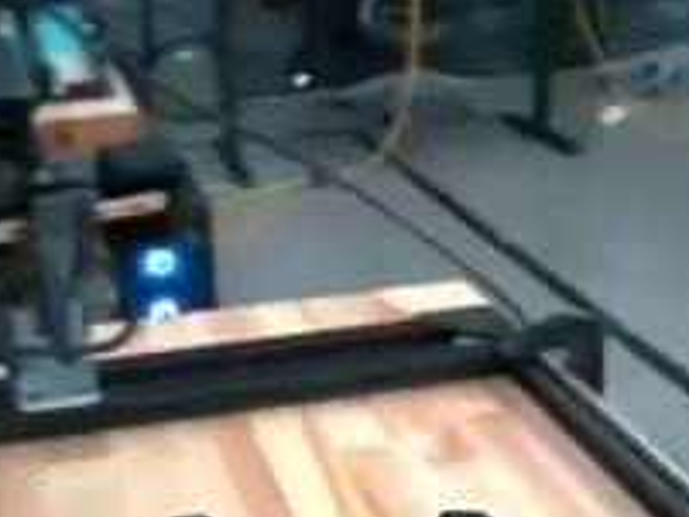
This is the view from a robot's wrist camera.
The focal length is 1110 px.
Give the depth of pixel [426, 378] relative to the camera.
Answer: 2.5 feet.
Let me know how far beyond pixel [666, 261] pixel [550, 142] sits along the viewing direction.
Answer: 4.8 feet.
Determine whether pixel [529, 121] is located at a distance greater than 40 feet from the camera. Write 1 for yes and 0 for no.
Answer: 0
